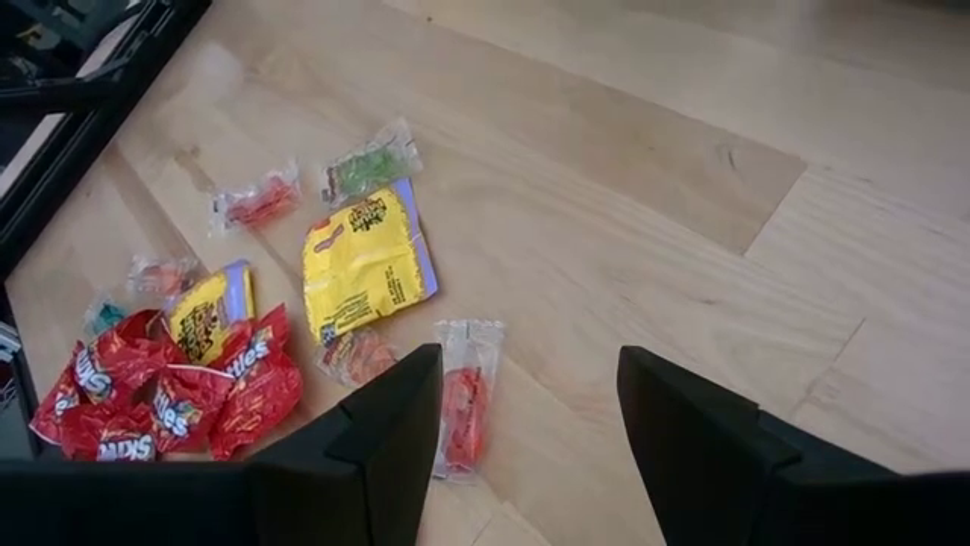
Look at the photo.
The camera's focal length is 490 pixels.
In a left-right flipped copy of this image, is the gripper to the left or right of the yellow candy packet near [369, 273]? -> Left
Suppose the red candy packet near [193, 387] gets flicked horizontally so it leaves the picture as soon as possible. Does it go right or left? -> Left
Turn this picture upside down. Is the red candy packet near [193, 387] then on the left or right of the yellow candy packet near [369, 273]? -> Right
